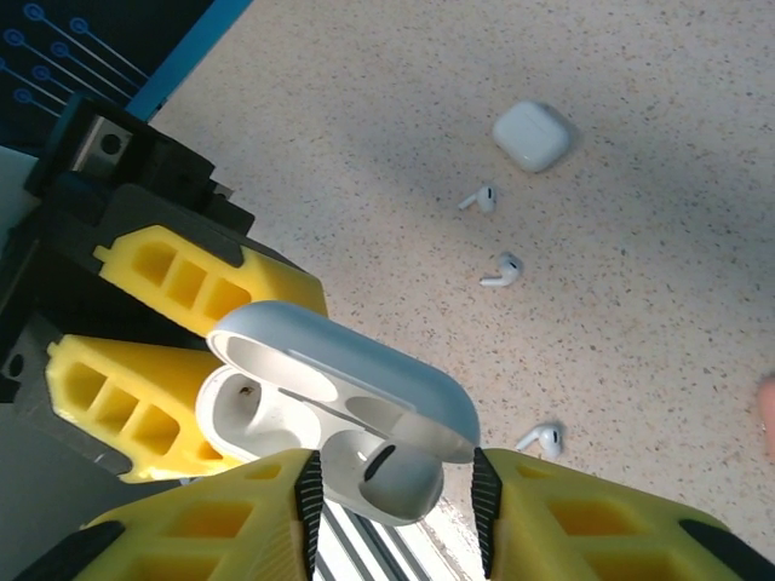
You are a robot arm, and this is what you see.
Q1. Looking at the picture, what's the actual width of the white earbud? Round it. Don't use digits.
A1. two centimetres

Q2. Pick the farther one: the closed white case or the white earbud.
A2. the closed white case

Q3. the depth at the table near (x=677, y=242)? Round it. Don't use digits.
A3. thirty-four centimetres

